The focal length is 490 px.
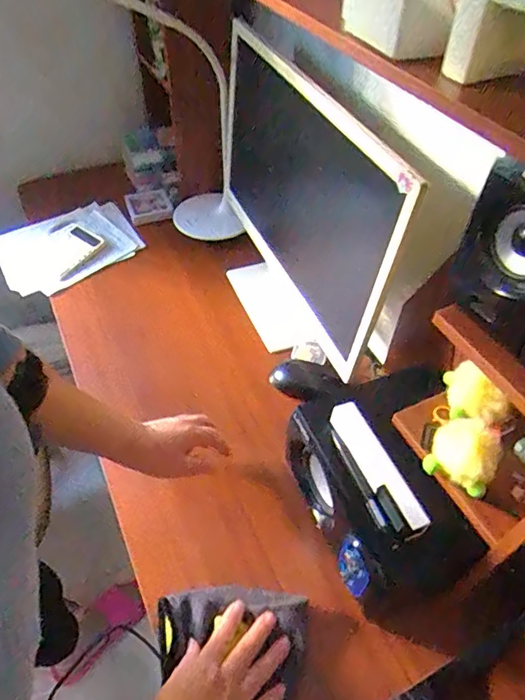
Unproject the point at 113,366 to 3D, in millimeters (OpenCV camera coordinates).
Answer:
(-249, 28, 819)

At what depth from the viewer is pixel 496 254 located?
0.382 metres

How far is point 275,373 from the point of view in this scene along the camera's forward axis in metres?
0.791

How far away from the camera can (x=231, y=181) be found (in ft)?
3.125

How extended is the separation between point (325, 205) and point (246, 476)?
1.363ft

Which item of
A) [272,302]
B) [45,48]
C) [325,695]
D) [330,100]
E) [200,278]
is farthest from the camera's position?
[45,48]

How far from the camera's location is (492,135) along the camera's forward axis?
333 millimetres

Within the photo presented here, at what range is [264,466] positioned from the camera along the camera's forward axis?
68.9cm

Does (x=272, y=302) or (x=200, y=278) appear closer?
(x=272, y=302)

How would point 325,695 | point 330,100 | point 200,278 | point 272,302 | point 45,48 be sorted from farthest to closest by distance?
1. point 45,48
2. point 200,278
3. point 272,302
4. point 330,100
5. point 325,695

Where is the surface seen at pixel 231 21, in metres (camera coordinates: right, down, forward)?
(-0.050, -0.526, 0.783)

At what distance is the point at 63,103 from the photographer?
1.108 m

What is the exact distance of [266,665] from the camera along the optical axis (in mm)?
512

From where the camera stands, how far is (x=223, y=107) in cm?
87.0

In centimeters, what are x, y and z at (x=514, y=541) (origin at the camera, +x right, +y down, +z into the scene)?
(22.8, 17.3, 44.2)

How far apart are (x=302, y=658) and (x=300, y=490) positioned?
0.630 ft

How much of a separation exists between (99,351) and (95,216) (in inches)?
14.47

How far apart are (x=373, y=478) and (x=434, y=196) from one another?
358mm

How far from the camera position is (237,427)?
0.738 meters

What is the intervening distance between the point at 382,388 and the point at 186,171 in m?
0.643

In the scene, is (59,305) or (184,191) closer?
(59,305)

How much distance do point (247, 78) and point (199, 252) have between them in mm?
342

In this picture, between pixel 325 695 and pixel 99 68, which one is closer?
pixel 325 695
